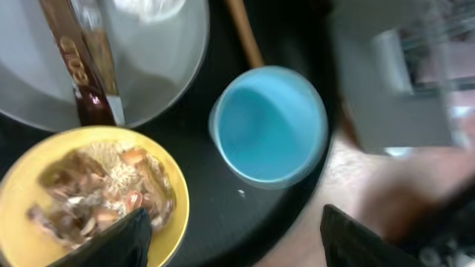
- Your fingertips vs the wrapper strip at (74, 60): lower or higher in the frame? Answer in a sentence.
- The fingertips are lower in the frame.
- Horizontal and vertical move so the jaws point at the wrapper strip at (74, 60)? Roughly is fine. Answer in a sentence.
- I'd say 12 centimetres left and 4 centimetres up.
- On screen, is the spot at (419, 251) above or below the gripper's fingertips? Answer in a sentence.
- The spot at (419, 251) appears below the gripper's fingertips in the picture.
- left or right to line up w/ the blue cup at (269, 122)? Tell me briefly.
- Confirmed: right.
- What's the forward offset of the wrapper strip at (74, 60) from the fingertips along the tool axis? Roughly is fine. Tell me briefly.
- 11 centimetres from the fingertips.
